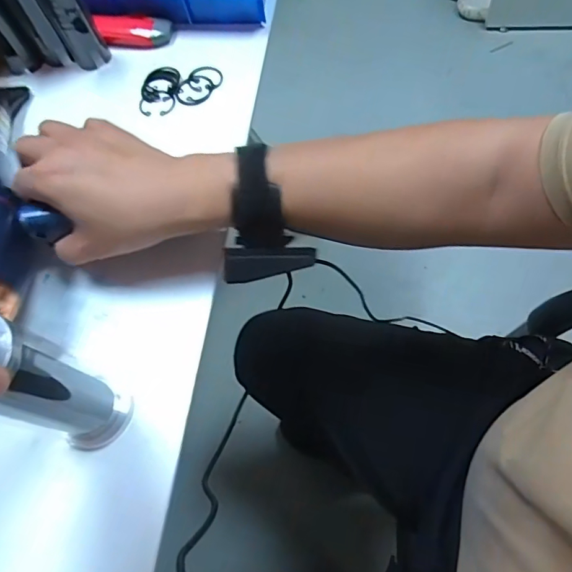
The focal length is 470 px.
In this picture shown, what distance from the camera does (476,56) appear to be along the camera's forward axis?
141.6cm

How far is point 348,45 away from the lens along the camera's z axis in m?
1.508

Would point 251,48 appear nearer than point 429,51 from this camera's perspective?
Yes

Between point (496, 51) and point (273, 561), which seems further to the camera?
point (496, 51)

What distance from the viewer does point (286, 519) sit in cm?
98.7

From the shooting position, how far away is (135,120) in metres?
0.485

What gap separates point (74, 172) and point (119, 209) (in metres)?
0.037

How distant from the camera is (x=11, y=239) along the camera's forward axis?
41.2 cm

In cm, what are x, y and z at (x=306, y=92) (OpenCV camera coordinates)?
(7.4, -62.7, 148.4)

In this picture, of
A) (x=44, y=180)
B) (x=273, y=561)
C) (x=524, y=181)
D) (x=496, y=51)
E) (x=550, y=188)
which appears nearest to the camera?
(x=550, y=188)

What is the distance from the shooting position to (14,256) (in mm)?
415

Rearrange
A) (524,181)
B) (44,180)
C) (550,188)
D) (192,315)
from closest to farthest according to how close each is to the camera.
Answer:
(550,188) → (524,181) → (44,180) → (192,315)

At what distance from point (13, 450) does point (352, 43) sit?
1538mm

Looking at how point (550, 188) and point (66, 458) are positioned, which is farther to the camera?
point (66, 458)

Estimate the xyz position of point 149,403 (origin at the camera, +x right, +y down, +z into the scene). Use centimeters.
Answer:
(-9.5, 8.3, 36.4)

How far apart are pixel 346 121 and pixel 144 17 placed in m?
1.138

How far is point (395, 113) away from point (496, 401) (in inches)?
51.39

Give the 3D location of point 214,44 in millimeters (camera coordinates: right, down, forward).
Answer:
(-75, -264, 512)

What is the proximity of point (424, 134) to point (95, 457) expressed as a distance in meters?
0.324

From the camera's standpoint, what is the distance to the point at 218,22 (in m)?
0.514

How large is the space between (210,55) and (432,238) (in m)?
0.328

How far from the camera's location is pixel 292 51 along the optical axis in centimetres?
144.6

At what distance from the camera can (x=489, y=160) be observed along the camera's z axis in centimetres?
30.3
